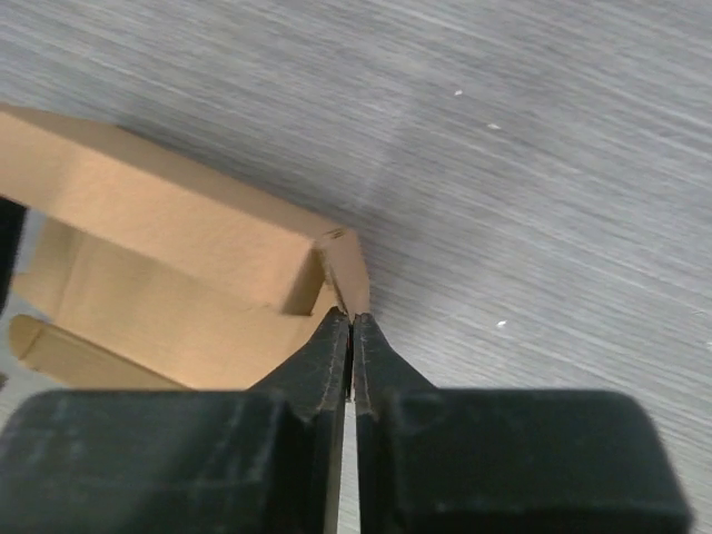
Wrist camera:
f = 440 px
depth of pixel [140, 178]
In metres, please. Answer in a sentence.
Pixel [140, 178] has a depth from the camera of 0.134 metres.
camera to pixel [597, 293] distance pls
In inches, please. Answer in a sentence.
From where the picture was taken, pixel [597, 293] is about 7.8 inches away.
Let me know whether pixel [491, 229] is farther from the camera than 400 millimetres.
no
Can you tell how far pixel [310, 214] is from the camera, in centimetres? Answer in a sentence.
From where the picture was taken, pixel [310, 214] is about 19.5 centimetres away.
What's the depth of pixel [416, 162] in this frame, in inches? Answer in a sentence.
Measured from the camera, pixel [416, 162] is 7.8 inches away.
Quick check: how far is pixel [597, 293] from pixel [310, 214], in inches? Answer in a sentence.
Going straight from pixel [597, 293] to pixel [310, 214] covers 5.4 inches.
